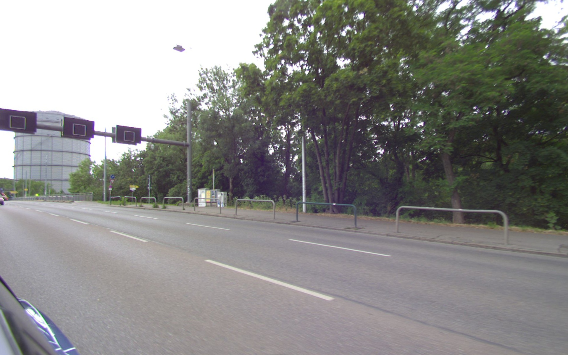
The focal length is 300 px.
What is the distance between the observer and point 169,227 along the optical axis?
1198 cm

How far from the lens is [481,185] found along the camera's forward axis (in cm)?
1416

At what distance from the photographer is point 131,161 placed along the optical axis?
4822 cm

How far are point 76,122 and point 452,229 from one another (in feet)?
74.3

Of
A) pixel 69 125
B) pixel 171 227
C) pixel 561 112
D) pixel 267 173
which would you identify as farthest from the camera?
pixel 267 173

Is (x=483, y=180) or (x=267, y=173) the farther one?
(x=267, y=173)

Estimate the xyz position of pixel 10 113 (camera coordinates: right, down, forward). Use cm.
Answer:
(-1603, -367, 1757)

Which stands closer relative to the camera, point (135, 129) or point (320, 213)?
point (320, 213)

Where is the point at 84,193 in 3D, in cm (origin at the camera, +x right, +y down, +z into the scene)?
(-3363, 291, 5083)

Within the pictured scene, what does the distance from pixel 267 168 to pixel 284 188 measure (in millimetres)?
4586

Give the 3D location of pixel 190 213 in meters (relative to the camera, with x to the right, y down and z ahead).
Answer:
(-5.72, 2.30, 18.91)

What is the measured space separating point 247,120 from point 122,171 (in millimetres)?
31767

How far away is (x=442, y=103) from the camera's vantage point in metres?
12.2

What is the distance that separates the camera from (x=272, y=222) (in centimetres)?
1362

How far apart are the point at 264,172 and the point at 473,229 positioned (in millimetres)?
27123

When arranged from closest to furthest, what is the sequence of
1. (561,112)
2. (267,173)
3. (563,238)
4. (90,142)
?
(563,238) → (561,112) → (90,142) → (267,173)

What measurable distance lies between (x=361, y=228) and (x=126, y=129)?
19.2 meters

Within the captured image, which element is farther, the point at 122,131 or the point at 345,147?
the point at 122,131

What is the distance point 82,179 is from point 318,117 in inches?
2392

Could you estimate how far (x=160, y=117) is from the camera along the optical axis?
29.0 meters

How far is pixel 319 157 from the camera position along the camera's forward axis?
658 inches

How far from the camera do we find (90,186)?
194 ft

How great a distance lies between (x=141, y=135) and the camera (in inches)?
906
